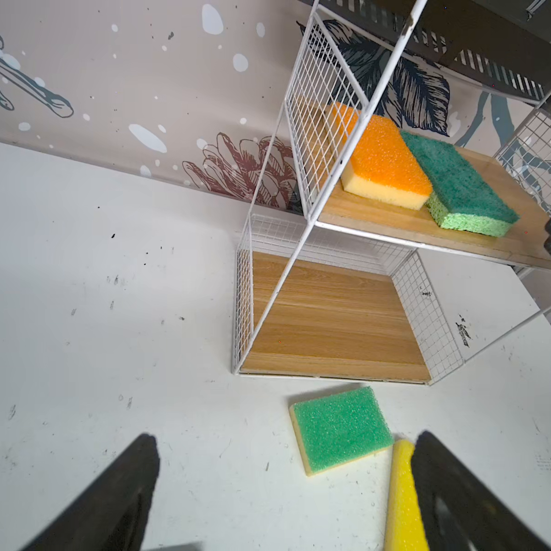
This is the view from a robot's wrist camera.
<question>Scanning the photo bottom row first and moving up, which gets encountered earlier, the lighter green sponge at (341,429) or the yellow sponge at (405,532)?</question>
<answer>The yellow sponge</answer>
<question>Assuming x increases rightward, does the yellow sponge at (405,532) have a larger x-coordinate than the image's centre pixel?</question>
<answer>Yes</answer>
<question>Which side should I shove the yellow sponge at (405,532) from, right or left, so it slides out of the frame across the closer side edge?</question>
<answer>Left</answer>
